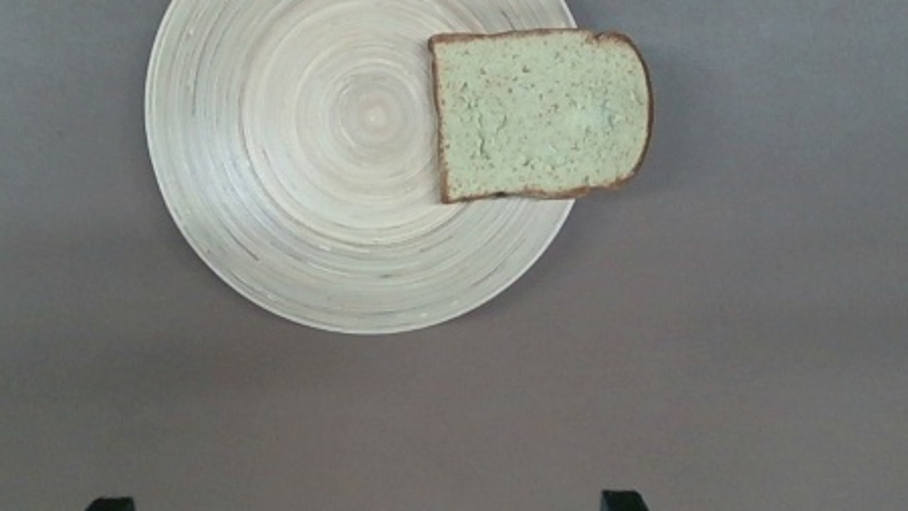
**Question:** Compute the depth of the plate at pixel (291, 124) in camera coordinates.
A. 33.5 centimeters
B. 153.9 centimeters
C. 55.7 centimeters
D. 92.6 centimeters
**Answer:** C

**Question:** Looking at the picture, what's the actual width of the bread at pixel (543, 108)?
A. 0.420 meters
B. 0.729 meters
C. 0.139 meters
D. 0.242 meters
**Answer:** C

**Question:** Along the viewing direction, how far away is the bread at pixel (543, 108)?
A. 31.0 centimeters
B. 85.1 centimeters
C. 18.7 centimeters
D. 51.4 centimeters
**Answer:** D

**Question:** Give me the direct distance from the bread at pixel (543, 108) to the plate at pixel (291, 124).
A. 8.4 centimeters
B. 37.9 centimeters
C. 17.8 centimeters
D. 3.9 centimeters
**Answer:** C

